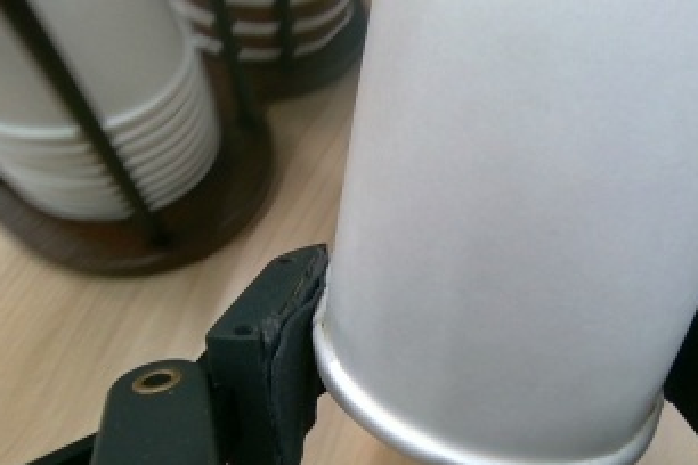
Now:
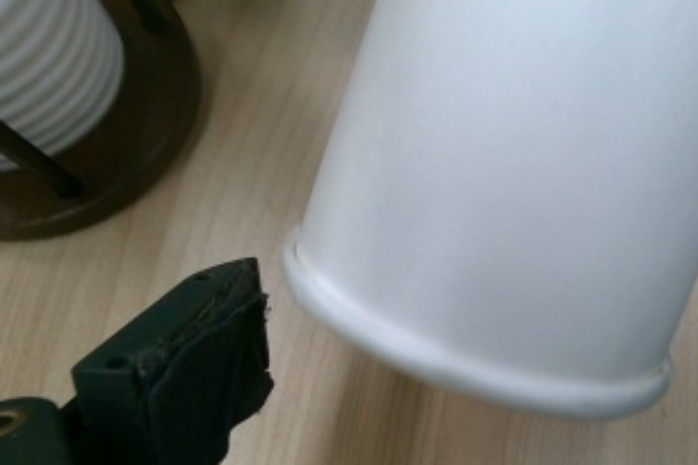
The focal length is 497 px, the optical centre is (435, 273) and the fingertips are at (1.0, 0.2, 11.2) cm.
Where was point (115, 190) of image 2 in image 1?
[189, 248]
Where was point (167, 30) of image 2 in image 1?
[254, 129]
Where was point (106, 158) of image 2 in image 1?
[190, 220]
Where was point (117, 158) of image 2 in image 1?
[199, 221]
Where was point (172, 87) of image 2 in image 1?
[252, 172]
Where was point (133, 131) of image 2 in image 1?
[216, 201]
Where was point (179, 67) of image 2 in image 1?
[259, 156]
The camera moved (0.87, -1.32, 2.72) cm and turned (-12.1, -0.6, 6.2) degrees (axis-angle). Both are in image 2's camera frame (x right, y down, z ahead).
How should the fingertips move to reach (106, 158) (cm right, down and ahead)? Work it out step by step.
Same point in image 1: (190, 220)
Lens distortion: small
Corrected for the turn = (190, 220) rotated by (12.1, 0.6, -6.2) degrees = (176, 139)
Disparity in x = 176 - 106 = 70 px
Pixels from centre = 176 - 435 = -259 px
Depth = (focal length × move right - pixels from centre × move ahead) / disparity = (497 × 0.87 - (-259) × 2.72) / 70 = (432.39 - (-704.48)) / 70 = 1136.87 / 70 = 16.2 cm
Right of the camera = (x - centre x) × depth / focal length = (106 - 435) × 16.2 / 497 = -10.7 cm
Down from the camera = (y - centre y) × depth / focal length = (158 - 273) × 16.2 / 497 = -3.7 cm
From the fingertips = (right, down, depth) - fingertips = (-10.7, -3.7, 16.2) - (1.0, 0.2, 11.2) = (-11.7, -3.9, 5.0) cm
Would closing now pinch that exact spot? no
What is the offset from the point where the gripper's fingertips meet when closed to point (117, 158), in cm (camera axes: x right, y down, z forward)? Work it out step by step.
Same point in image 1: (199, 221)
Lens distortion: small
Corrected for the turn = (199, 221) rotated by (12.1, 0.6, -6.2) degrees = (186, 139)
Disparity in x = 186 - 117 = 69 px
Pixels from centre = 186 - 435 = -249 px
Depth = (focal length × move right - pixels from centre × move ahead) / disparity = (497 × 0.87 - (-249) × 2.72) / 69 = (432.39 - (-677.28)) / 69 = 1109.67 / 69 = 16.1 cm
Right of the camera = (x - centre x) × depth / focal length = (117 - 435) × 16.1 / 497 = -10.3 cm
Down from the camera = (y - centre y) × depth / focal length = (158 - 273) × 16.1 / 497 = -3.7 cm
From the fingertips = (right, down, depth) - fingertips = (-10.3, -3.7, 16.1) - (1.0, 0.2, 11.2) = (-11.3, -3.9, 4.9) cm
Would closing now pinch that exact spot? no
